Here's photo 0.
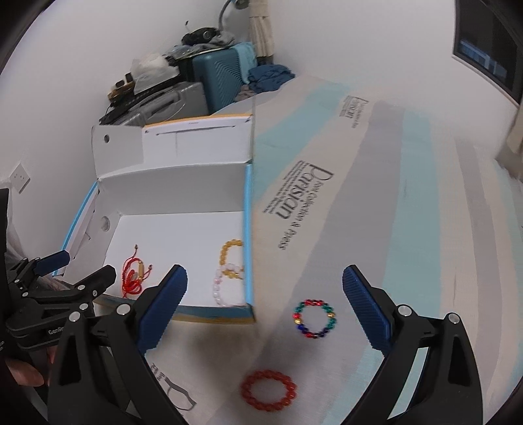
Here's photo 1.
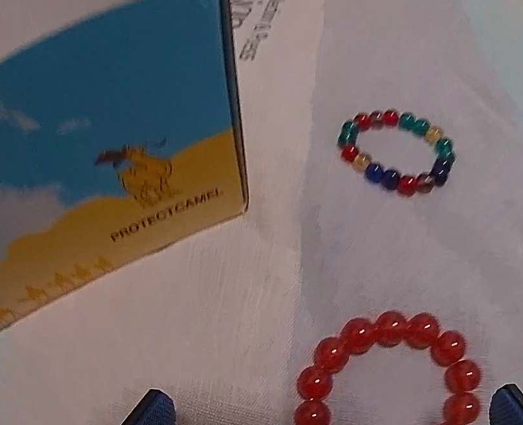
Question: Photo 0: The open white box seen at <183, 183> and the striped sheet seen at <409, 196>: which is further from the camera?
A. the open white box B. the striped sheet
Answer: B. the striped sheet

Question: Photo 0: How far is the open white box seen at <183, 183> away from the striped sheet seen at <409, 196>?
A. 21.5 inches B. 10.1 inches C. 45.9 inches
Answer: A. 21.5 inches

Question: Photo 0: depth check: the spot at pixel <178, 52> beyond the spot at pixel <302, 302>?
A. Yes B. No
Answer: A. Yes

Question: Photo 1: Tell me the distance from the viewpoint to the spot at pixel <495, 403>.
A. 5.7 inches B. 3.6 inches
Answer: B. 3.6 inches

